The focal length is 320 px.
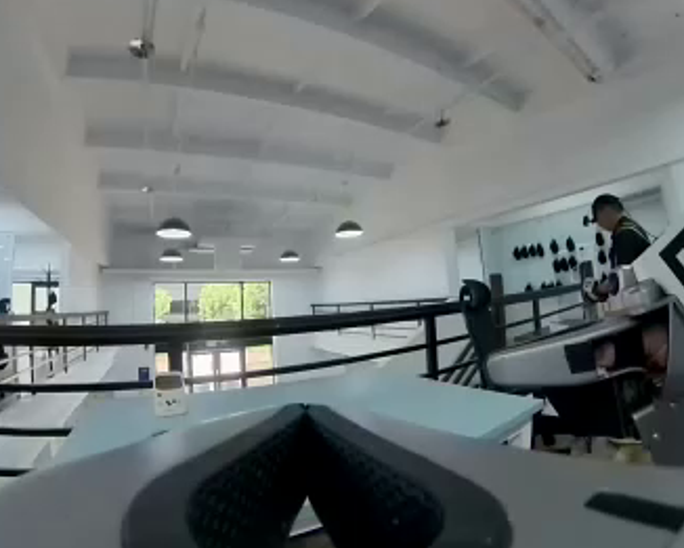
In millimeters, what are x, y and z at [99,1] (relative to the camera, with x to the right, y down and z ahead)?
(-2186, -2518, 1816)

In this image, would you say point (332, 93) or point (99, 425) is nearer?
point (99, 425)

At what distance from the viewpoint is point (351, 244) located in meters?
6.614

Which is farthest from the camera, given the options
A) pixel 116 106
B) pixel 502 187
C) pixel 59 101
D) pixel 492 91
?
pixel 502 187

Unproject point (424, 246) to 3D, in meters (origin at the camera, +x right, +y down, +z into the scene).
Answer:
(1.606, -0.517, 6.073)

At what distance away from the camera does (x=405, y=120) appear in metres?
4.852

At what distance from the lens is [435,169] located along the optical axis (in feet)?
18.899

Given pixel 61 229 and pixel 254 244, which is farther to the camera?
pixel 254 244

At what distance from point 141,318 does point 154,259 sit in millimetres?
1291

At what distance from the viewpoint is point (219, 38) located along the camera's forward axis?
2.776 metres

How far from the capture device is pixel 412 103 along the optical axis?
14.623 feet

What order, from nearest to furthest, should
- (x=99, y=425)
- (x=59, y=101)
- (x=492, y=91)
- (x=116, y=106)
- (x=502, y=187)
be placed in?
(x=99, y=425), (x=59, y=101), (x=116, y=106), (x=492, y=91), (x=502, y=187)

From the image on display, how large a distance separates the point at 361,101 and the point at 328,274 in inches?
141.86

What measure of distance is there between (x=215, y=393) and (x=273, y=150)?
4.958 meters

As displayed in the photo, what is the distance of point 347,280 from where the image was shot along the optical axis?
6575 mm

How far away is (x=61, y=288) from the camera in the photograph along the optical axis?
12.953 ft

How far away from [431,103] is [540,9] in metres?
2.344

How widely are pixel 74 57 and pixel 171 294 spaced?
4325 millimetres

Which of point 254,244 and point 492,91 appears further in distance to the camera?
point 254,244

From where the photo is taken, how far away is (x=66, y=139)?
10.120 ft

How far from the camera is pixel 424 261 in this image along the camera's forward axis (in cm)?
603.7

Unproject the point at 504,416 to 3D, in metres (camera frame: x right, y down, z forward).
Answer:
(0.478, 0.418, 0.855)

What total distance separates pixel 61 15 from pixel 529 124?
20.870 feet
